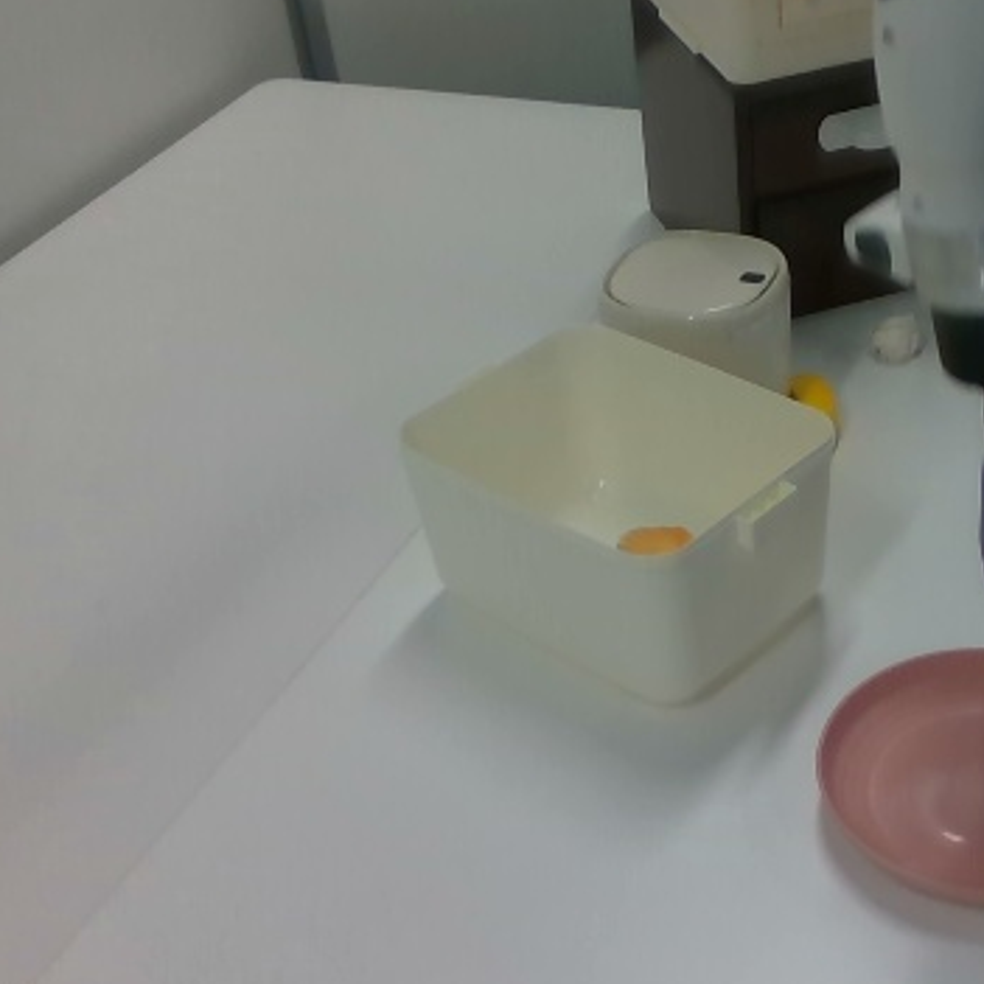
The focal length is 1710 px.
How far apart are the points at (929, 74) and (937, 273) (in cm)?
10.8
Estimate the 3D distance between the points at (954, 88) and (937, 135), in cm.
2.6
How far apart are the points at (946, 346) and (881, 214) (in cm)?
7.8
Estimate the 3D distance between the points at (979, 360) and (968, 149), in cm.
12.3
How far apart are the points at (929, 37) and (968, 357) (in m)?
0.178
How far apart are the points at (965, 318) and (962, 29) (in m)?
0.162
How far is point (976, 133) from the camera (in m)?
0.807
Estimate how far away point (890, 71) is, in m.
0.812
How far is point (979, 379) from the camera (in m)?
0.899
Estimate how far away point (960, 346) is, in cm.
89.4
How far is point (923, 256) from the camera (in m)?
0.866
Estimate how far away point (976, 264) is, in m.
0.849
